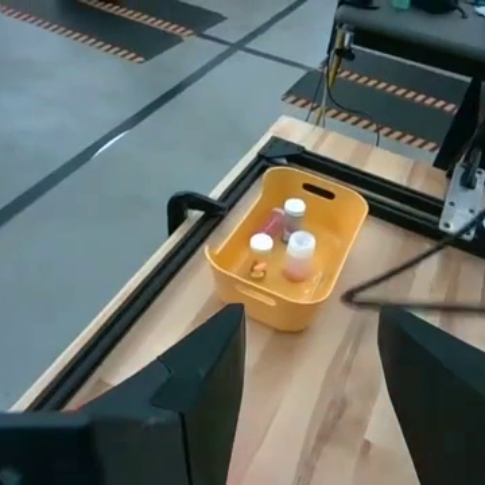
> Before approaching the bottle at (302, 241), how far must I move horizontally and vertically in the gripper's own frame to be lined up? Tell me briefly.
It's 0.021 m to the right and 0.117 m down.
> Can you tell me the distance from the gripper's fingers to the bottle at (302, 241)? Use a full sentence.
The straight-line distance between the gripper tips and the bottle at (302, 241) is 0.414 m.
